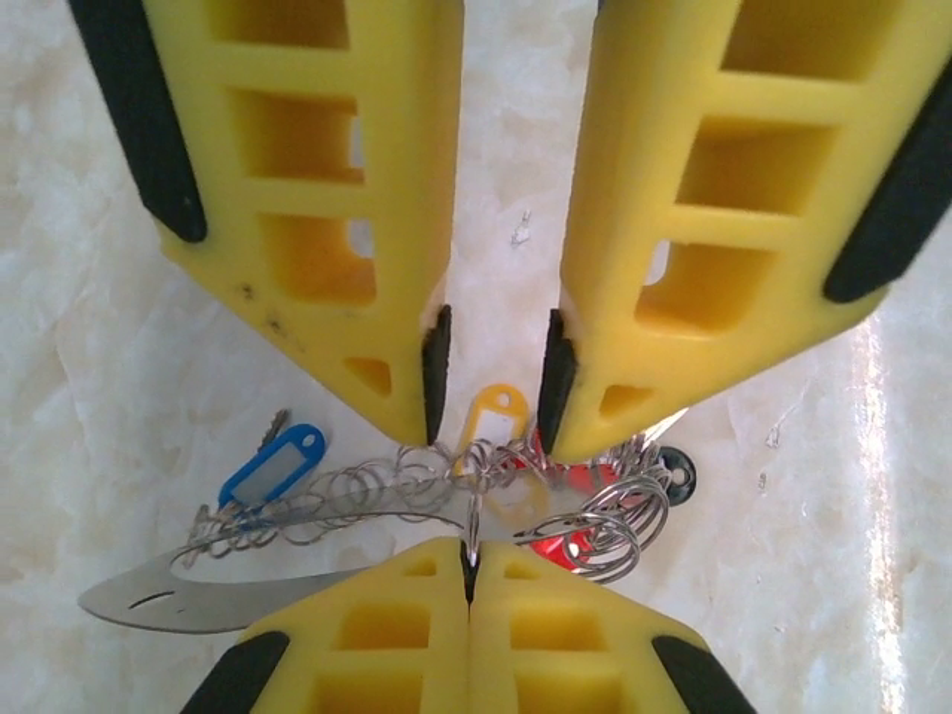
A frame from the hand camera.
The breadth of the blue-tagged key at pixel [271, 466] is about 2.1 cm.
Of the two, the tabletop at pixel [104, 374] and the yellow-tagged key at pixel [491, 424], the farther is the tabletop.
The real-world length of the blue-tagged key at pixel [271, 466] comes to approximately 5.1 cm.
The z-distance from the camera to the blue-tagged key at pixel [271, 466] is 25.3 cm.
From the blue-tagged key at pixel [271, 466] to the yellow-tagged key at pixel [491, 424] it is 9.8 cm.
